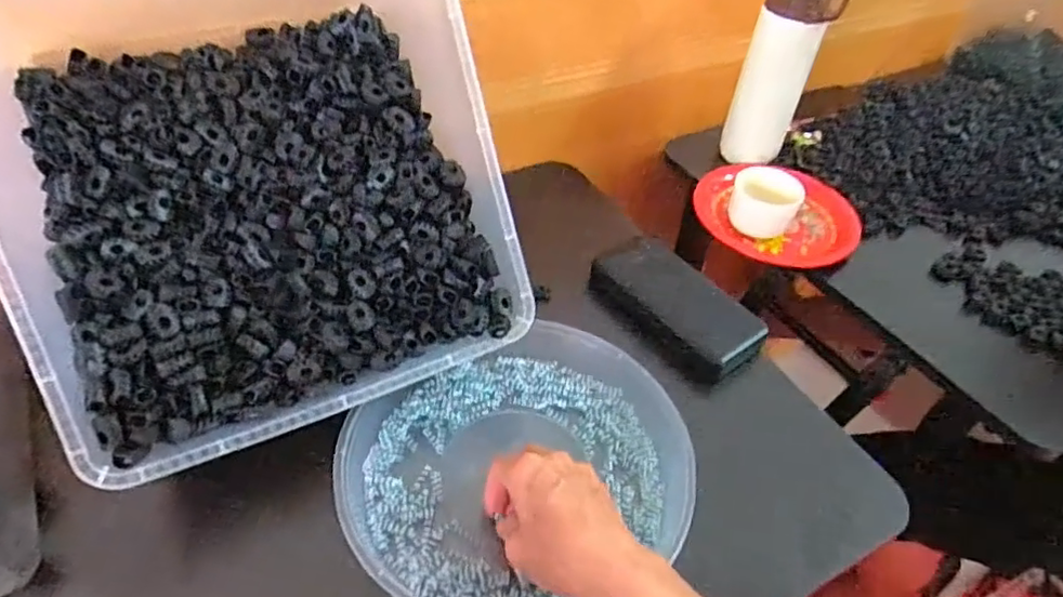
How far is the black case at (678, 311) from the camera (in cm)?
58.4
